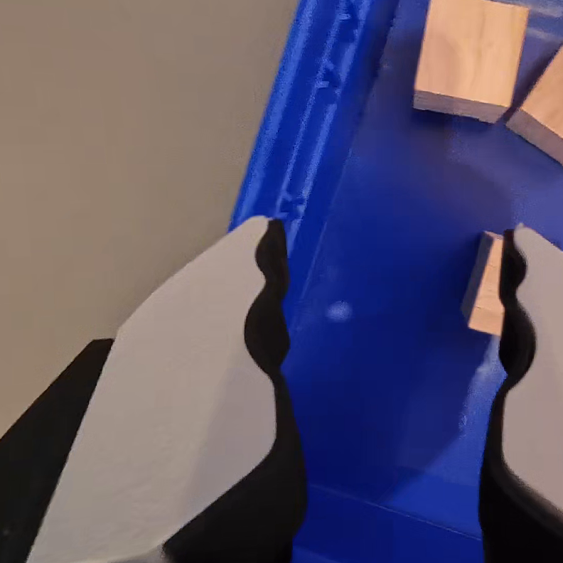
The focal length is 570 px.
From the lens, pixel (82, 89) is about 294mm away.
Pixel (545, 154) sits 243mm from the camera.
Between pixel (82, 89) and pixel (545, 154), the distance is 219mm.
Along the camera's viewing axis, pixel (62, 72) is 295mm out.
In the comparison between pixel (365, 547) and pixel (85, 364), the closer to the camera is pixel (85, 364).
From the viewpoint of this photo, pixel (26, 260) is 310mm away.
